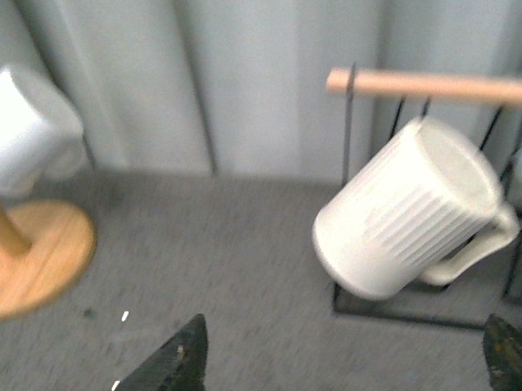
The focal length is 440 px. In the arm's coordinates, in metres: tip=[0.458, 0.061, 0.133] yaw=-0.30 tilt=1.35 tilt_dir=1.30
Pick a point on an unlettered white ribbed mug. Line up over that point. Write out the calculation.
Unlettered white ribbed mug: pixel (407, 223)
Going straight down, the gripper lands: below the image
Gap right in the image ≈ 0.044 m
Gap up in the image ≈ 0.129 m
Image right, in the arm's axes = (cos(yaw), sin(yaw)) = (cos(-0.30), sin(-0.30)) = (0.955, -0.296)
Image up, in the arm's axes = (-sin(yaw), cos(yaw)) = (0.296, 0.955)
Move = gap right · image right + gap up · image up = 0.044 · (0.955, -0.296) + 0.129 · (0.296, 0.955) = (0.080, 0.110) m
Target = tip + move = (0.458, 0.061) + (0.080, 0.110) = (0.538, 0.171) m
Length of the move = √(0.080² + 0.110²) = 0.136 m
Lined up before the move (within 0.02 m)? 0.136 ≥ 0.02, so no
